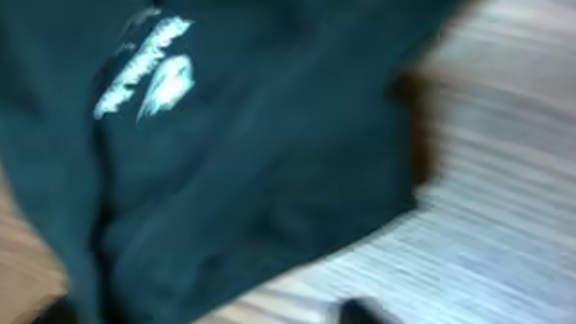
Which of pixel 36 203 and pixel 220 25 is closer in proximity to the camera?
pixel 220 25

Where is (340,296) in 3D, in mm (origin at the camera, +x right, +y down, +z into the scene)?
(18, 49, 222)

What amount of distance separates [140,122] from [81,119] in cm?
2.9

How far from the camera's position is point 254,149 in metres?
0.20

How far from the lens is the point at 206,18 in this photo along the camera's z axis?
0.625 ft

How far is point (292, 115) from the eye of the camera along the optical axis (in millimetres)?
192

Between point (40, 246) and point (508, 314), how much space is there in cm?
21.5

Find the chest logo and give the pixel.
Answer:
(145, 67)

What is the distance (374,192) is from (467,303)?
4.7 cm

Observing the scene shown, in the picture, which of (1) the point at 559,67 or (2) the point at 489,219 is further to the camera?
(2) the point at 489,219

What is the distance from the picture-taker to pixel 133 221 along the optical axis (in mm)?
232

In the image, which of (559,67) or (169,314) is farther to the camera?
(169,314)

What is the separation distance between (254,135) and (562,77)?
0.09m

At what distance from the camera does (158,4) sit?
196 mm

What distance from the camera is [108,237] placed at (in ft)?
0.79

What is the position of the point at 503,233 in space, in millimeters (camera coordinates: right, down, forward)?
(65, 21, 189)

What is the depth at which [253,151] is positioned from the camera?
0.20 metres

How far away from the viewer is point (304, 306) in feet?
0.76
